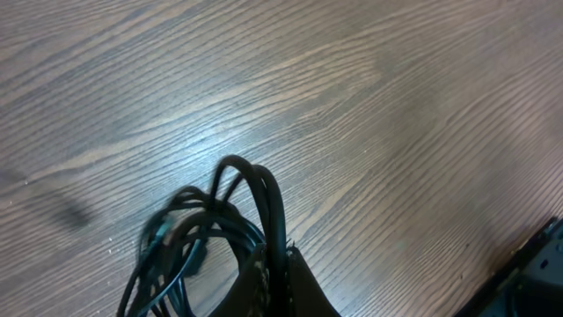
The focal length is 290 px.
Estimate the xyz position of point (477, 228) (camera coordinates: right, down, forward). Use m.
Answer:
(0.256, 0.091, 0.373)

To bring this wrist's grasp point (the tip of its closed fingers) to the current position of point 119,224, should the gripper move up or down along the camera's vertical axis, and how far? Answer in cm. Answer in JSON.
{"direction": "down", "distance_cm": 2.7}

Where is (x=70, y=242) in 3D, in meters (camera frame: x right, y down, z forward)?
(-0.190, 0.075, 0.255)

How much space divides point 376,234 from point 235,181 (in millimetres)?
176

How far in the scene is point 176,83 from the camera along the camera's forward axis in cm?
30.3

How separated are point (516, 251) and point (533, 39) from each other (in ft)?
1.137

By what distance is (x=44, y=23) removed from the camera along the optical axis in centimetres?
28.0

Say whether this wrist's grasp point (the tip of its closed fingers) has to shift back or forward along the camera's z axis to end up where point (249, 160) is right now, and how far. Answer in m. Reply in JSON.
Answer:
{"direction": "forward", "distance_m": 0.215}

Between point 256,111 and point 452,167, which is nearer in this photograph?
point 256,111

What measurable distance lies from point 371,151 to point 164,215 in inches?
9.66

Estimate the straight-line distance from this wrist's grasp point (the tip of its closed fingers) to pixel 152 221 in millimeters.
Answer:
220

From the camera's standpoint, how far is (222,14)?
0.331m

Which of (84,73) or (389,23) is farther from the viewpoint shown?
(389,23)

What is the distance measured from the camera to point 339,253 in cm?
31.8

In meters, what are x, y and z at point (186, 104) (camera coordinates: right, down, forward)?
(-0.102, -0.058, 0.302)

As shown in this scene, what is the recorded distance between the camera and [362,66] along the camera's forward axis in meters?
0.369

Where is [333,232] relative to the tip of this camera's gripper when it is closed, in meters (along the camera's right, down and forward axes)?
(0.059, 0.049, 0.226)

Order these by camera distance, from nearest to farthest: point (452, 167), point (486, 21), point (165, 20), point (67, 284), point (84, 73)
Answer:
point (67, 284) → point (84, 73) → point (165, 20) → point (452, 167) → point (486, 21)

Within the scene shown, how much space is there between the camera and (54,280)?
9.72 inches

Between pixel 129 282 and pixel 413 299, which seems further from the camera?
pixel 413 299

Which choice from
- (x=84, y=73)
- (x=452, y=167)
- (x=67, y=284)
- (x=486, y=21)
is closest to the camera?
(x=67, y=284)

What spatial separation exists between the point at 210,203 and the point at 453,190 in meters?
0.309

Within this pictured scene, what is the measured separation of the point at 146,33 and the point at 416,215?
37.6cm

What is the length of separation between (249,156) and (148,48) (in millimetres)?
157

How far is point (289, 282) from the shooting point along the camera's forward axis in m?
0.068

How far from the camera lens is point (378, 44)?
0.382 meters

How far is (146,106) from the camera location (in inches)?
11.48
